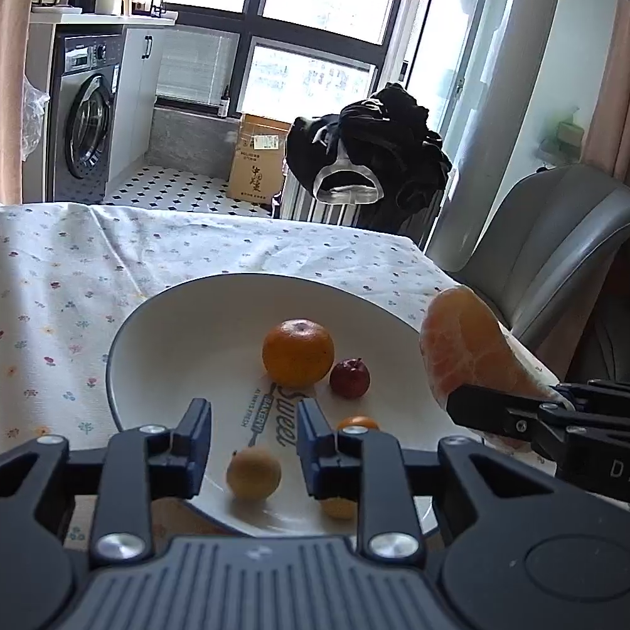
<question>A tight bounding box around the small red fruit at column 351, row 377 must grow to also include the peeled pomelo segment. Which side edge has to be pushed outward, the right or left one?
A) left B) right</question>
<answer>B) right</answer>
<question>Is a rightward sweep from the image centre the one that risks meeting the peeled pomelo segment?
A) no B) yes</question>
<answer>B) yes</answer>
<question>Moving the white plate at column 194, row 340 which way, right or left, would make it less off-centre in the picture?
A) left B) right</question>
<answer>B) right</answer>
